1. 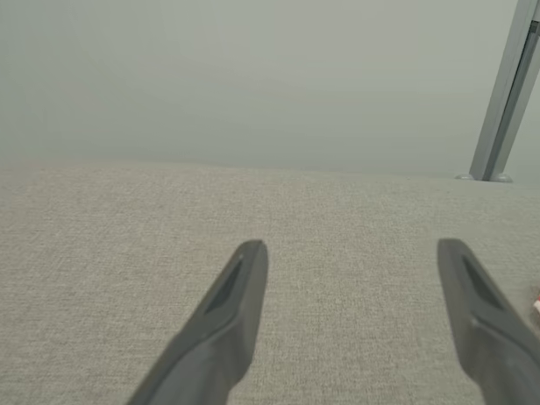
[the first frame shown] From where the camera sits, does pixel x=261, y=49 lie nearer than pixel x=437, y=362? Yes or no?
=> No
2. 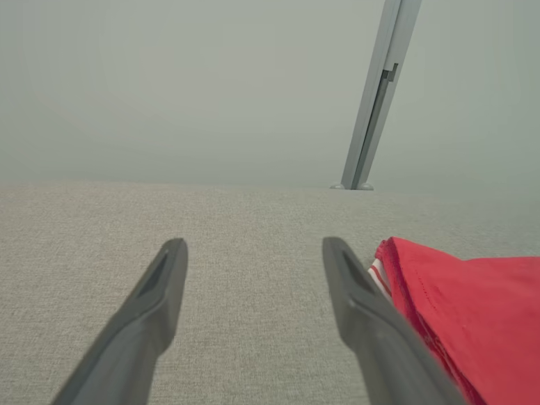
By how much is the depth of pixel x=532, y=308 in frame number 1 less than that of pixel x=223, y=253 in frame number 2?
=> 9.1 cm
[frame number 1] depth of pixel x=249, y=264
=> Approx. 9.4 cm
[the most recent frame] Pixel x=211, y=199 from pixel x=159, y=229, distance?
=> Approx. 9.5 cm
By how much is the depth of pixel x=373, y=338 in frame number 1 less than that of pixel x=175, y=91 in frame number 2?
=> 46.3 cm
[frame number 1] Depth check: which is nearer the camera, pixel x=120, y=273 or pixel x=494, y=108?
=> Pixel x=120, y=273
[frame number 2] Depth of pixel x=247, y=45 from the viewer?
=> Approx. 65.1 cm
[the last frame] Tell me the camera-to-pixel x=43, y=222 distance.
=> Approx. 34.0 cm
